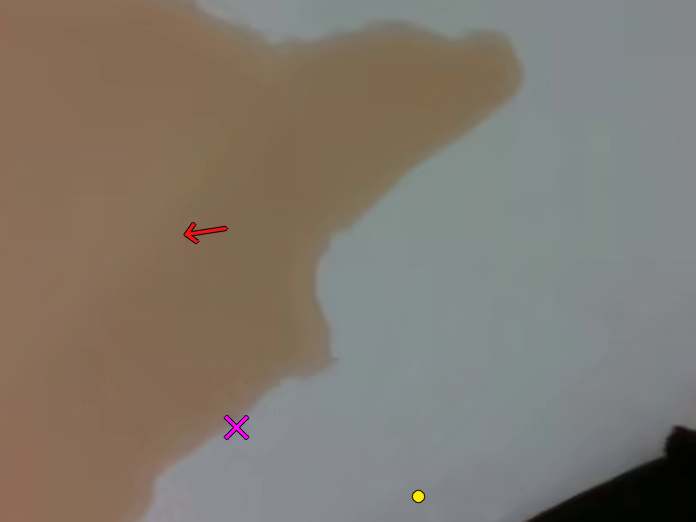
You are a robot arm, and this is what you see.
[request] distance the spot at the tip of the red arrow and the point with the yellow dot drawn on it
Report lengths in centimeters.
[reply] Approx. 6 cm.
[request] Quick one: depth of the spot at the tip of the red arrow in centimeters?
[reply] Approx. 21 cm.
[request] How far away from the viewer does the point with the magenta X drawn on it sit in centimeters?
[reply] Approx. 20 cm.
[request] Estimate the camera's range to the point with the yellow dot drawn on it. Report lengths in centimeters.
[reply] Approx. 20 cm.
